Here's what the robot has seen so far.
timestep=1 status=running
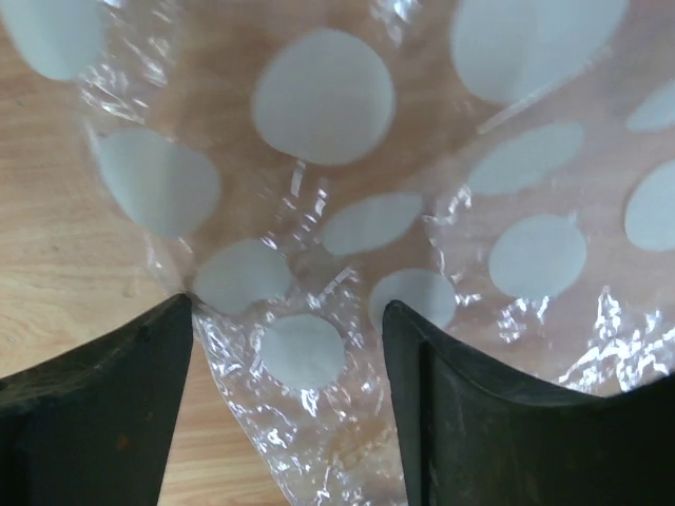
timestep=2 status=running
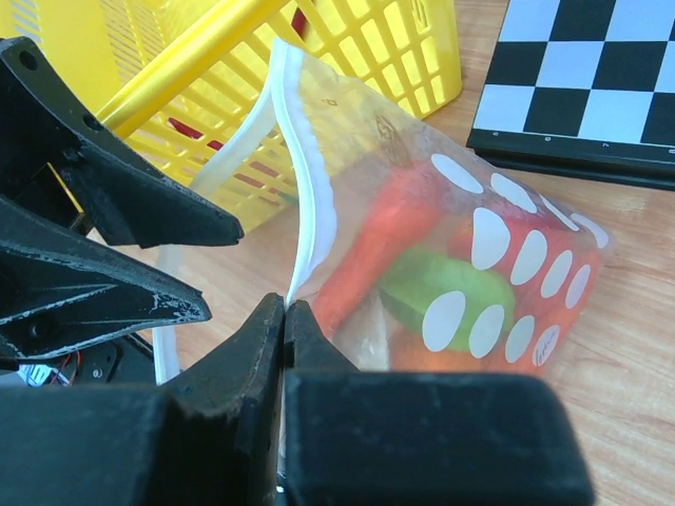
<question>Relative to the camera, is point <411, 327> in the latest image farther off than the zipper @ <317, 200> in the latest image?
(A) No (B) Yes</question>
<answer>B</answer>
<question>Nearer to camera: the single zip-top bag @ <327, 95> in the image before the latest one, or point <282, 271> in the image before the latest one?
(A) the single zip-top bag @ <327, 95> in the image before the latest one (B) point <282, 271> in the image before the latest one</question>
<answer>A</answer>
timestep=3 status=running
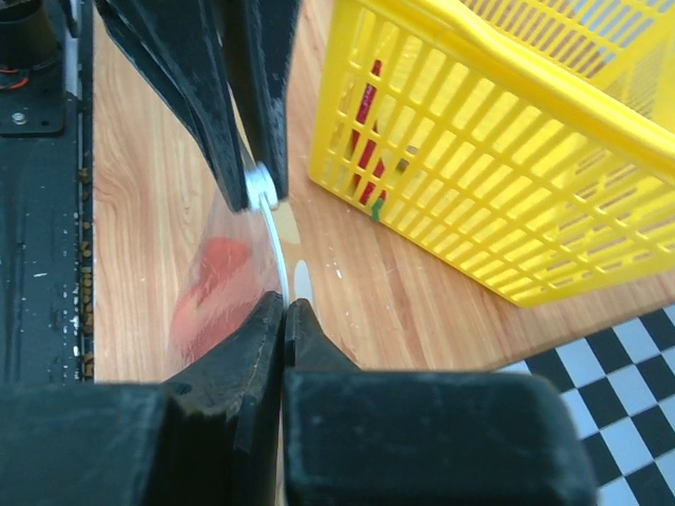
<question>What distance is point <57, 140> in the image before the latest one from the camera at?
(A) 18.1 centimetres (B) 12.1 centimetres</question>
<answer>A</answer>
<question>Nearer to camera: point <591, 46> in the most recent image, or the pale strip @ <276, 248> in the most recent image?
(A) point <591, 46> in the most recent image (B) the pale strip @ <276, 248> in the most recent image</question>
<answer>B</answer>
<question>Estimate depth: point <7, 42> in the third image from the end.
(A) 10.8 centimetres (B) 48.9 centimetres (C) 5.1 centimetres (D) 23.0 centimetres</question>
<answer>A</answer>
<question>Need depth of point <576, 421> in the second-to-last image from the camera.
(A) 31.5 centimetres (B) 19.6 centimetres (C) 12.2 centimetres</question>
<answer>A</answer>
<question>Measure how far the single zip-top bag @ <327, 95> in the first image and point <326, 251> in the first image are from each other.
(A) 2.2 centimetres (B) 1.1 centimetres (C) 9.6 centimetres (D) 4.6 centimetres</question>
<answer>D</answer>
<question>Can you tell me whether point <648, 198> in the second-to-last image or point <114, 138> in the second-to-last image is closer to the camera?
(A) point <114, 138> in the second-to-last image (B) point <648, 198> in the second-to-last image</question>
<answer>A</answer>
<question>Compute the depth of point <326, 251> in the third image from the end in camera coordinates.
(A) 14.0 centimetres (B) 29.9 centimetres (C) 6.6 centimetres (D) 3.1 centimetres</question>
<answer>A</answer>
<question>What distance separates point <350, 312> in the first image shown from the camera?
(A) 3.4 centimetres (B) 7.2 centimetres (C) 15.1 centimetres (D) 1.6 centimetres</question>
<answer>C</answer>
